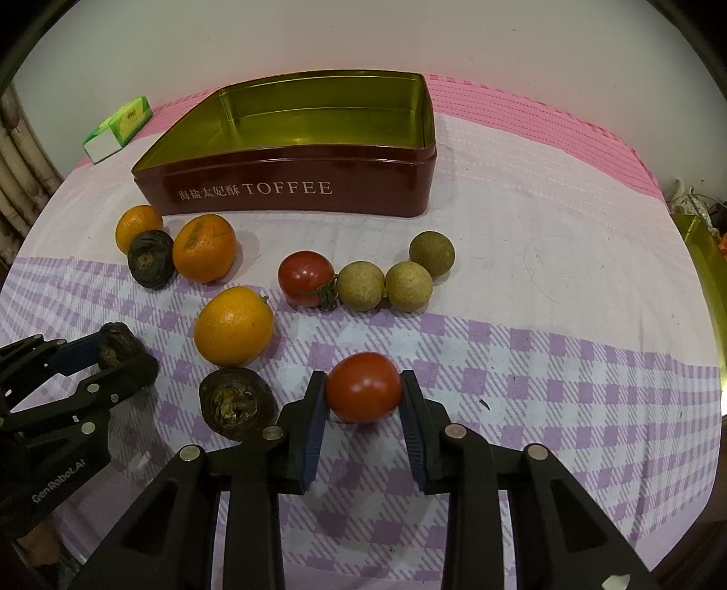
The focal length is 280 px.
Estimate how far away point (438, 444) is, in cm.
7.4
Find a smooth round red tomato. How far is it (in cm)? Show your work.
Location: (363, 386)
Endpoints: (326, 394), (401, 381)
Size in pixels = √((401 - 326)² + (394 - 381)²) = 76 px
Real size ≈ 2.9 cm
Depth = focal length × real size / size in pixels = 280 × 2.9 / 76 = 10.7 cm
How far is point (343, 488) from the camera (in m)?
0.10
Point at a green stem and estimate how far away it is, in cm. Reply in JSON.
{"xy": [328, 294], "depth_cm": 13.4}
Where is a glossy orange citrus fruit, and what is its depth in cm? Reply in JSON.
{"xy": [233, 325], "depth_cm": 11.0}
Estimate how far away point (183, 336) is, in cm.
14.0
